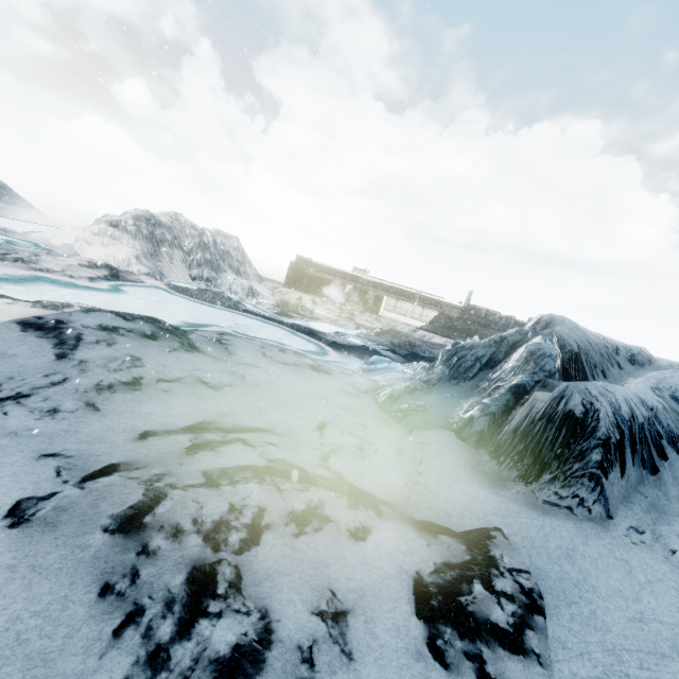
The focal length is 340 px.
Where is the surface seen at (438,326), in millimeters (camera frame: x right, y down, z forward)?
(12847, -1718, 43969)

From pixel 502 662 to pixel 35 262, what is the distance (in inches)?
993

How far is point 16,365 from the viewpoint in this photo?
7.82m

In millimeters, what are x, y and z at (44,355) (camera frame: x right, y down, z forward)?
(-7404, 412, 8508)

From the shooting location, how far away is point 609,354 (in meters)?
12.3

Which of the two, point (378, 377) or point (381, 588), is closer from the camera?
point (381, 588)

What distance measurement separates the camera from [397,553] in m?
5.11

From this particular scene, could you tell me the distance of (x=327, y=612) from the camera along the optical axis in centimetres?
392

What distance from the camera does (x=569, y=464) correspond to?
6.94 metres

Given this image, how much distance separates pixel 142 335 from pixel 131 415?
16.6 ft

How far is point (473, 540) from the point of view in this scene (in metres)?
5.68

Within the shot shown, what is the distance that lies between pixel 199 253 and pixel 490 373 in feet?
103

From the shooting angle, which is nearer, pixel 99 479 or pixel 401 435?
pixel 99 479

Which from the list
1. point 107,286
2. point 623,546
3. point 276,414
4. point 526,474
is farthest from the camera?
point 107,286

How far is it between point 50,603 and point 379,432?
794 centimetres

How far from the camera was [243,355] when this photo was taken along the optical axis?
45.5 feet

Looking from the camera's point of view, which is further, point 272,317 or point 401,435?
point 272,317

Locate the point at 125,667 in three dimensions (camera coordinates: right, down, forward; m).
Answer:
(-1.87, 2.88, 2.97)

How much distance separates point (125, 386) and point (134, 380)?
0.40 meters

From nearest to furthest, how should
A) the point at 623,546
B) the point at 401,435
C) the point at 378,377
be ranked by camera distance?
the point at 623,546
the point at 401,435
the point at 378,377

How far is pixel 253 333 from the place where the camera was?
2005 cm

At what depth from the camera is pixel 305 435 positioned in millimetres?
8352

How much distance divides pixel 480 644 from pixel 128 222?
111 ft
